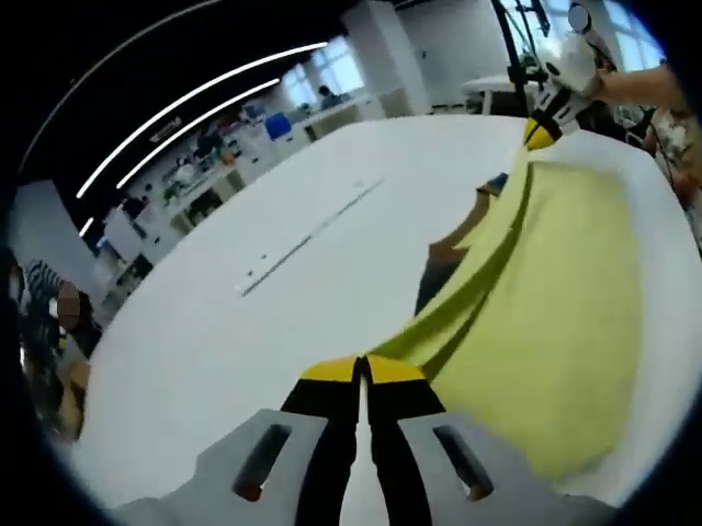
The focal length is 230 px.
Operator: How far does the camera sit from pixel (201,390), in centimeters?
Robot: Approximately 18 centimeters.
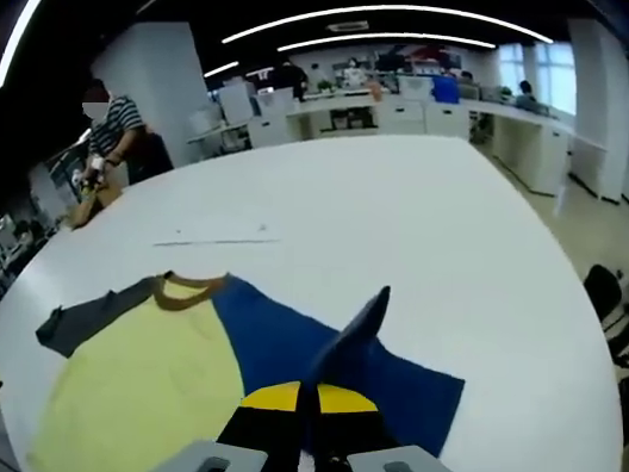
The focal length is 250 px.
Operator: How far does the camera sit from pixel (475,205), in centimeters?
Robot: Approximately 37 centimeters.
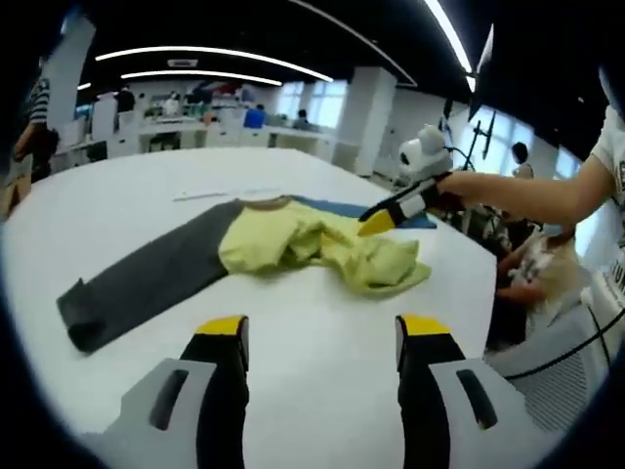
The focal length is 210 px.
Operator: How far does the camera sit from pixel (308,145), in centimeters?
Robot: Approximately 299 centimeters.
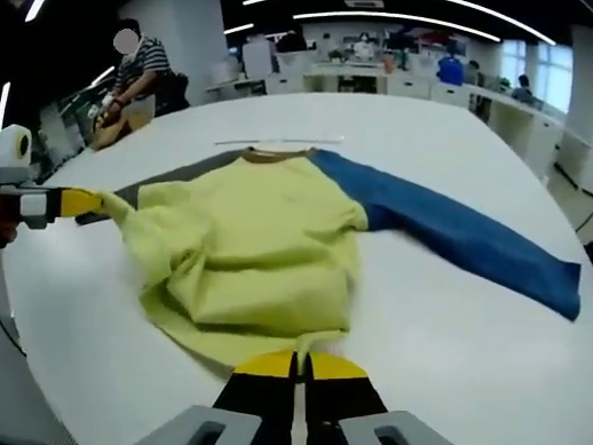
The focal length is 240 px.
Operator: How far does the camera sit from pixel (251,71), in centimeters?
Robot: Approximately 210 centimeters.
